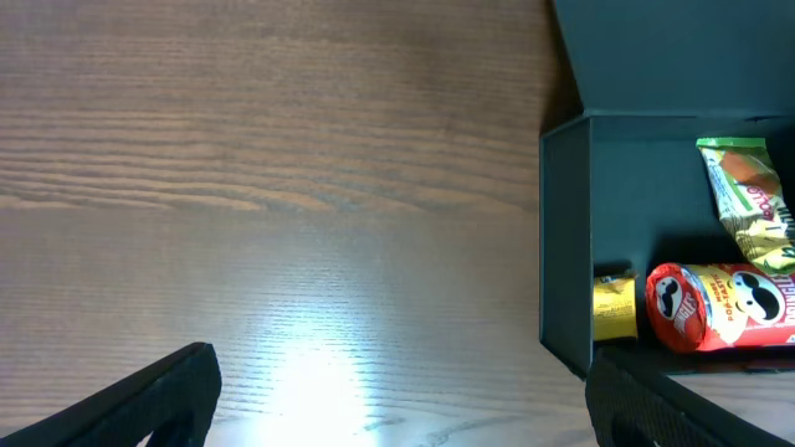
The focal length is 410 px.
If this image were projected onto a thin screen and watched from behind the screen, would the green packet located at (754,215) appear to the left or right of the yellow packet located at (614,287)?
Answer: left
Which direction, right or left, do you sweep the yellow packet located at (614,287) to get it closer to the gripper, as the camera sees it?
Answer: left
